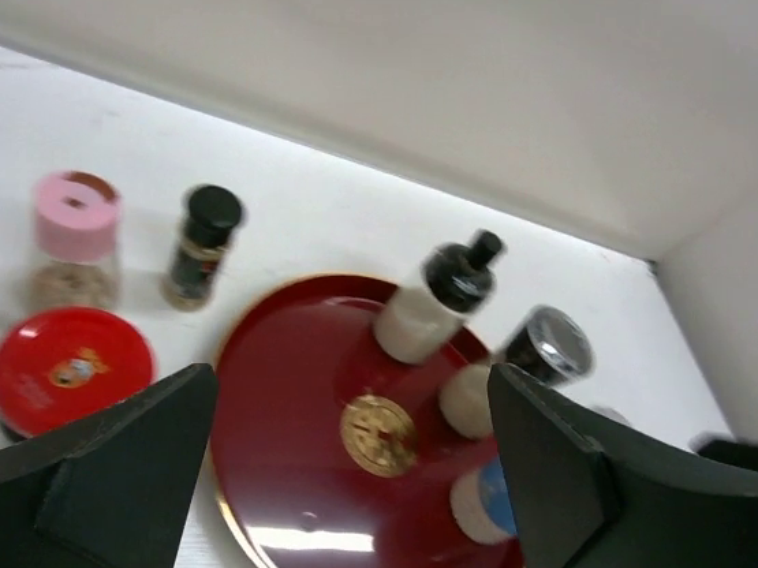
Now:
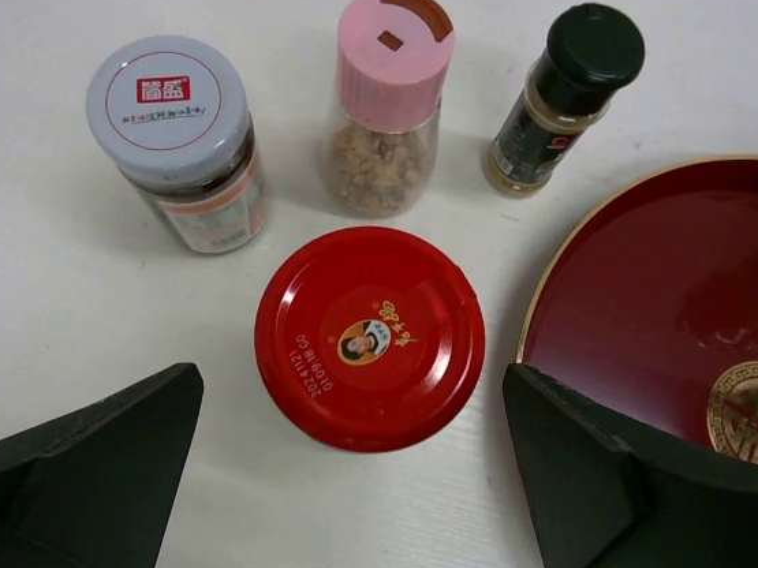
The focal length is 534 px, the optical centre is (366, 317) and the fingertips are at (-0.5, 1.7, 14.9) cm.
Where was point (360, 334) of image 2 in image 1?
[68, 368]
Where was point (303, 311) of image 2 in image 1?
[24, 359]
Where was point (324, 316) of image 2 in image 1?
[39, 359]
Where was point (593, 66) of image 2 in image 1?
[214, 218]
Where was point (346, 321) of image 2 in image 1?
[57, 361]
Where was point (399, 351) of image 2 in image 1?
[98, 375]
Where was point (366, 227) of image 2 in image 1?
[68, 309]
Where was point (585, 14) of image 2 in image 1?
[202, 189]
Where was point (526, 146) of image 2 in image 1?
[187, 273]
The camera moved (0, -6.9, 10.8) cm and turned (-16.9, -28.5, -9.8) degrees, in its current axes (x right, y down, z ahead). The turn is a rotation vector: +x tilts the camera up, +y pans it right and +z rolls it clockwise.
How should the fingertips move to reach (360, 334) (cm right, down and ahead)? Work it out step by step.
Same point in image 1: (68, 368)
Lens distortion: small
Without the rotation = (68, 368) rotated by (16.9, 28.5, 9.8) degrees = (366, 185)
Parallax in y = 185 − 334 = -149 px
Pixels from centre = 185 − 317 = -132 px
Depth = (focal length × move down − pixels from centre × move ahead) ÷ parallax = (534 × (-6.9) − (-132) × 10.8) ÷ (-149) = (-3684.6 − (-1425.6)) ÷ (-149) = -2259 ÷ (-149) = 15.2 cm
Right of the camera = (x − centre x) × depth ÷ focal length = (360 − 366) × 15.2 ÷ 534 = -0.2 cm
Down from the camera = (y − centre y) × depth ÷ focal length = (334 − 317) × 15.2 ÷ 534 = 0.5 cm
From the fingertips = (right, down, depth) − fingertips = (-0.2, 0.5, 15.2) − (-0.5, 1.7, 14.9) = (0.3, -1.2, 0.3) cm
If I closed now, would that point be between the fingertips? maybe
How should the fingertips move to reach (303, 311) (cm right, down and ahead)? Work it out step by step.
Same point in image 1: (24, 359)
Lens distortion: small
Without the rotation = (24, 359) rotated by (16.9, 28.5, 9.8) degrees = (334, 172)
Parallax in y = 172 − 311 = -139 px
Pixels from centre = 172 − 317 = -145 px
Depth = (focal length × move down − pixels from centre × move ahead) ÷ parallax = (534 × (-6.9) − (-145) × 10.8) ÷ (-139) = (-3684.6 − (-1566)) ÷ (-139) = -2118.6 ÷ (-139) = 15.2 cm
Right of the camera = (x − centre x) × depth ÷ focal length = (303 − 366) × 15.2 ÷ 534 = -1.8 cm
Down from the camera = (y − centre y) × depth ÷ focal length = (311 − 317) × 15.2 ÷ 534 = -0.2 cm
From the fingertips = (right, down, depth) − fingertips = (-1.8, -0.2, 15.2) − (-0.5, 1.7, 14.9) = (-1.3, -1.9, 0.3) cm
If I closed now, would that point be between the fingertips? no
